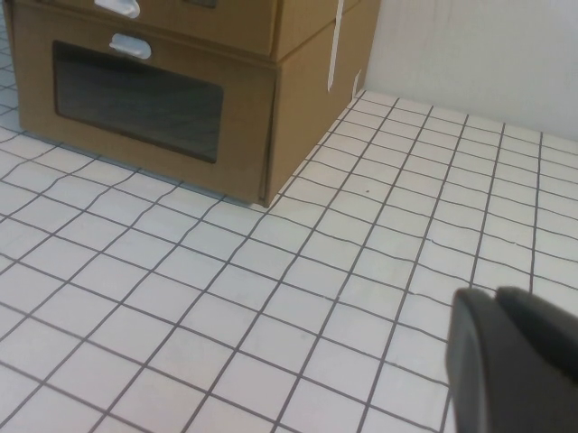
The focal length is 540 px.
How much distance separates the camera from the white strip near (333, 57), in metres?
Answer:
The depth is 0.565 metres.
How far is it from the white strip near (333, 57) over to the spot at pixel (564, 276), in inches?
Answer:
I get 11.9 inches.
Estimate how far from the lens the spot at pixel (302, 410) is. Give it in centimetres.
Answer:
Estimated at 34.4 centimetres.
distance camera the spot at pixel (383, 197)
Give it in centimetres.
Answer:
I'd estimate 54.9 centimetres.
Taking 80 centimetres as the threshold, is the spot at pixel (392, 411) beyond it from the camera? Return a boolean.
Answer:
false
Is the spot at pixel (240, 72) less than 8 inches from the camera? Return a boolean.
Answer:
false
